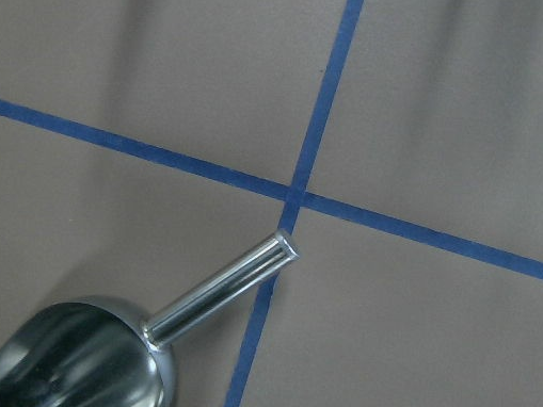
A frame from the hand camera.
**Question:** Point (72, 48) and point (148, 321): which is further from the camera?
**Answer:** Point (72, 48).

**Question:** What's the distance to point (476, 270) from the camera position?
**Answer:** 0.30 m.

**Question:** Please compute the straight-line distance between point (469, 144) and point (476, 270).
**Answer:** 0.08 m.

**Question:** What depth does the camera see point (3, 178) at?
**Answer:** 0.32 m.

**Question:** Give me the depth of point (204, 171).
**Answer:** 0.31 m.

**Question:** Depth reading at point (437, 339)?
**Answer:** 0.31 m.

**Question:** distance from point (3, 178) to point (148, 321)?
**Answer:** 0.14 m.

